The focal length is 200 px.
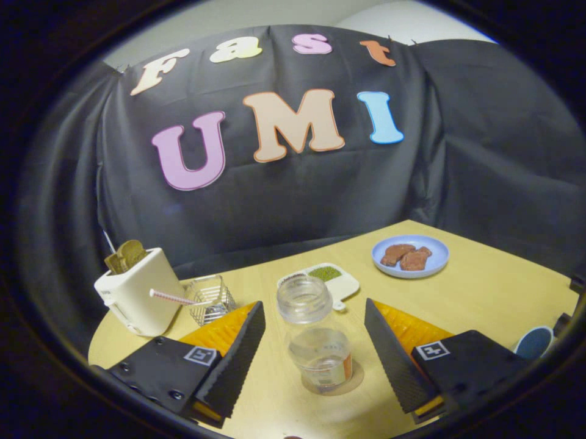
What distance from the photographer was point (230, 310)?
11.97 inches

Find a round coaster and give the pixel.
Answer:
(356, 381)

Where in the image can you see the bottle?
(317, 341)

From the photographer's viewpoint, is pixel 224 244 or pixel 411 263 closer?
pixel 411 263

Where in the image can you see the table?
(489, 292)

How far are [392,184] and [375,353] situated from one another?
0.706 m

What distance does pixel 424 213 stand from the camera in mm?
806

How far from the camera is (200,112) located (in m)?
0.546

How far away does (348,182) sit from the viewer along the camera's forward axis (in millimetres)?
685

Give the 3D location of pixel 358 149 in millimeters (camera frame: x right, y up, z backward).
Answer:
(234, 302, -670)

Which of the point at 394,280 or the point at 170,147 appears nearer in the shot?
the point at 394,280

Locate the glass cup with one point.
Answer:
[212,299]

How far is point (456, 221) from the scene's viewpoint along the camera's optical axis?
0.819m

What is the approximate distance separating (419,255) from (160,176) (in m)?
0.808

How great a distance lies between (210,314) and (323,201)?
0.532m

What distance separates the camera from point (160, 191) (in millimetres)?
569

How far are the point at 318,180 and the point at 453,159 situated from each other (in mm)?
795

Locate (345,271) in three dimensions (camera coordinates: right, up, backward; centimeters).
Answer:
(11.2, -12.7, -40.7)

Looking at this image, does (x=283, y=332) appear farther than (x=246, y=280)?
No

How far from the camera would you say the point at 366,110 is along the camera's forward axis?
2.156 feet

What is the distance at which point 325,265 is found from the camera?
0.426 metres
